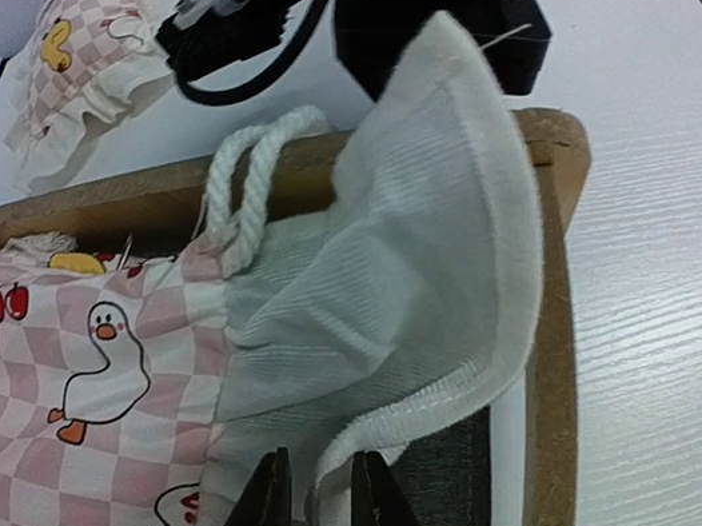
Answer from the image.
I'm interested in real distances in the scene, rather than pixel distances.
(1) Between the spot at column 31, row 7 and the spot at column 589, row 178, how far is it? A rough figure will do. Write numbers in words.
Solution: twenty-five inches
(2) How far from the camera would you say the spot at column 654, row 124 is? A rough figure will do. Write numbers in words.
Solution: seven inches
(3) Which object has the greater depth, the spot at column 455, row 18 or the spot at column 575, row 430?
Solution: the spot at column 455, row 18
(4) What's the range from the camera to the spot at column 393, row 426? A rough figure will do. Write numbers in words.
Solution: four inches
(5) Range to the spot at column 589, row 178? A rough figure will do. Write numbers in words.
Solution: eight inches
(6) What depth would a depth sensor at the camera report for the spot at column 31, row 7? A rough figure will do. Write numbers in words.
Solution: sixteen inches
